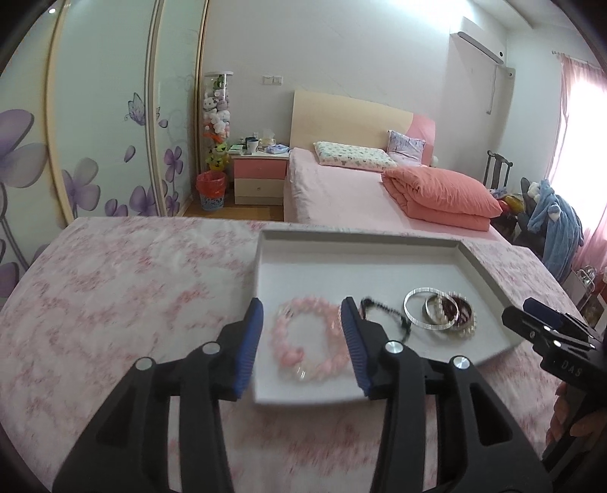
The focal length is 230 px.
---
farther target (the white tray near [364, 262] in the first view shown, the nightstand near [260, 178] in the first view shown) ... nightstand
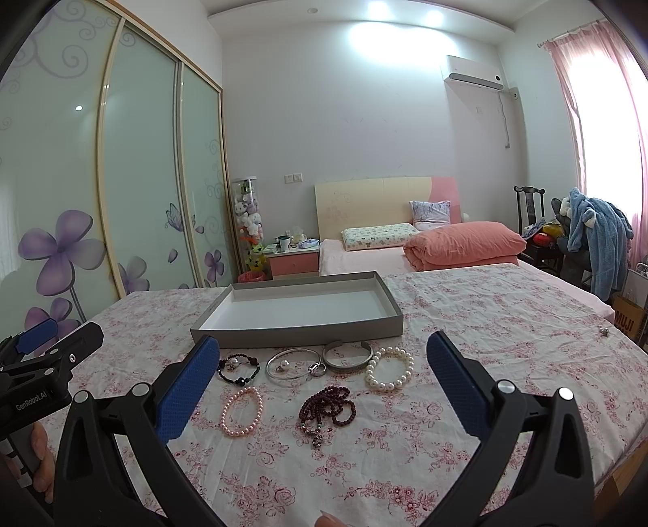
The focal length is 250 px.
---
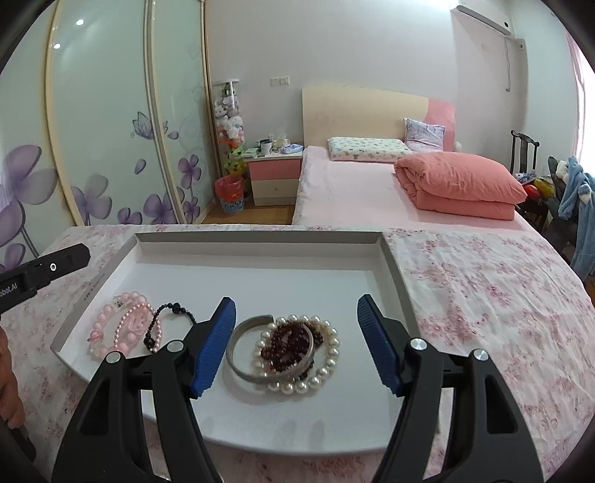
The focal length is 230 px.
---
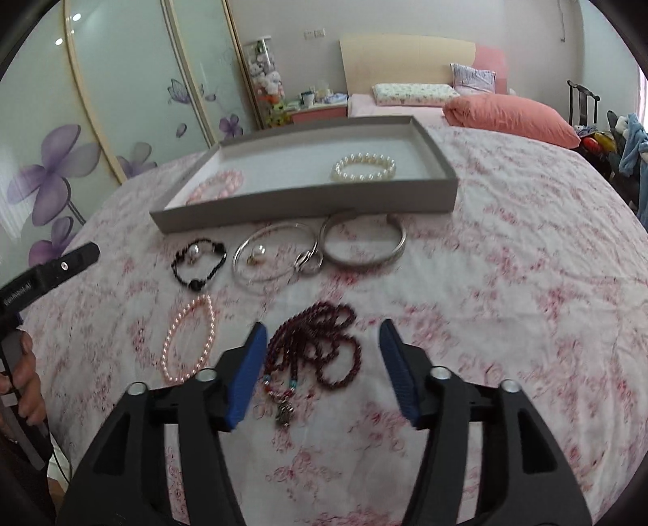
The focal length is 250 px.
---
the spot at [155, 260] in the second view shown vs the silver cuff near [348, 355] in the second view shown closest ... silver cuff near [348, 355] in the second view shown
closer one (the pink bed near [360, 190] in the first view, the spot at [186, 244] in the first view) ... spot at [186, 244] in the first view
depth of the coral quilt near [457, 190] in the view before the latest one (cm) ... 84
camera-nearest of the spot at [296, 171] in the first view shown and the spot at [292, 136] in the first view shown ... spot at [296, 171] in the first view shown
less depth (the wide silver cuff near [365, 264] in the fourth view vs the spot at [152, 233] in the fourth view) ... wide silver cuff near [365, 264] in the fourth view
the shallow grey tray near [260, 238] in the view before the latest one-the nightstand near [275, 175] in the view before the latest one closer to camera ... shallow grey tray
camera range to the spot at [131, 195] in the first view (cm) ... 102
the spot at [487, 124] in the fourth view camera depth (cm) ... 80
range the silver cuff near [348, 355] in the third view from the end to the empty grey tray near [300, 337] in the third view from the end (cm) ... 7
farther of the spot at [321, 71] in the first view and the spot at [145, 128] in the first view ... spot at [321, 71] in the first view
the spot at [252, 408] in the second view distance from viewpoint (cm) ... 23
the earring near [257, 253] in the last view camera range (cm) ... 19
